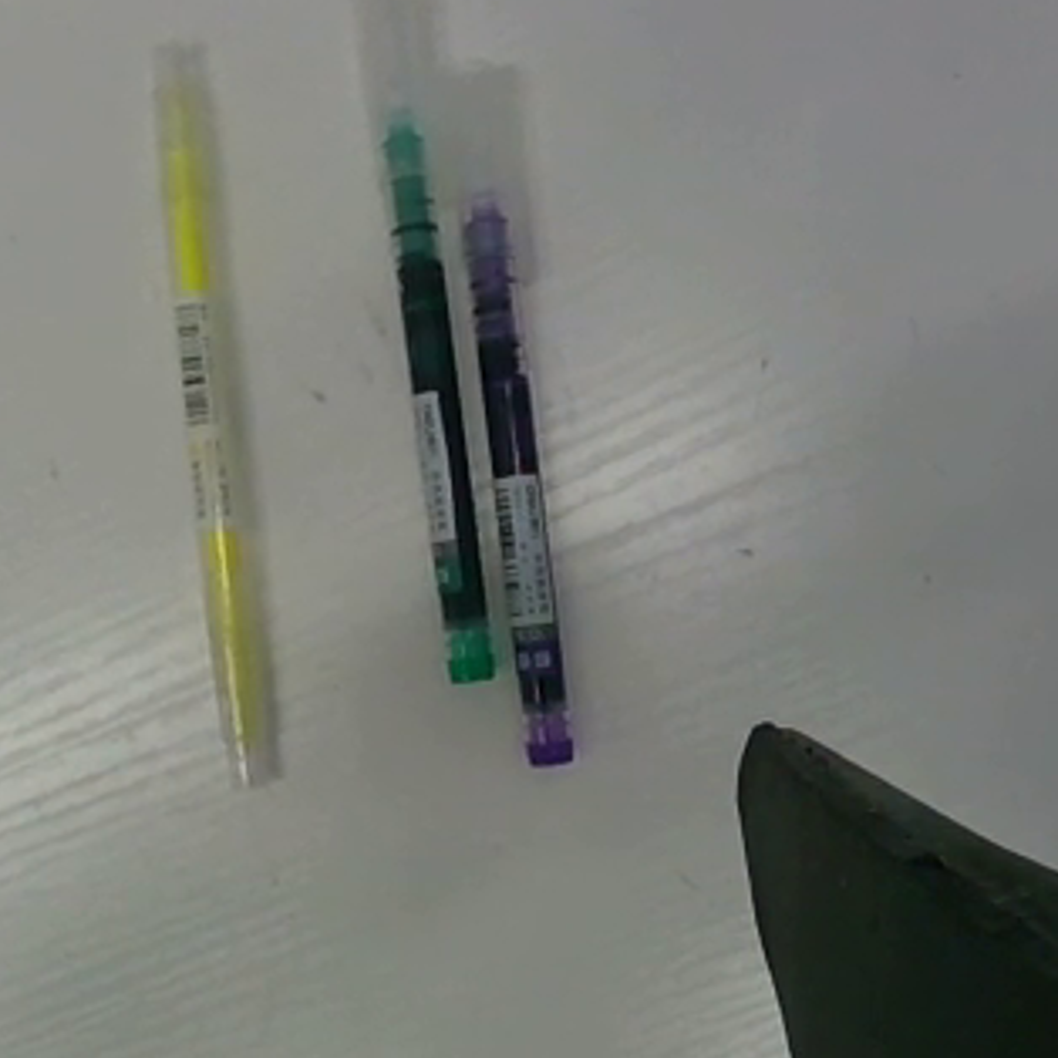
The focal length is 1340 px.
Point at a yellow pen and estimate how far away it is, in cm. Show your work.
Position in the image: (183, 89)
Edge pixels: (175, 44), (249, 782)
Apparent span = √((249 − 175)² + (782 − 44)²) = 742 px
Physical span ≈ 15.3 cm
Depth = focal length × physical span / apparent span = 1340 × 15.3 / 742 = 27.6 cm
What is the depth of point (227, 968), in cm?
27.4
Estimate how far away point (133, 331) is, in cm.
27.6
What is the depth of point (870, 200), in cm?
26.4
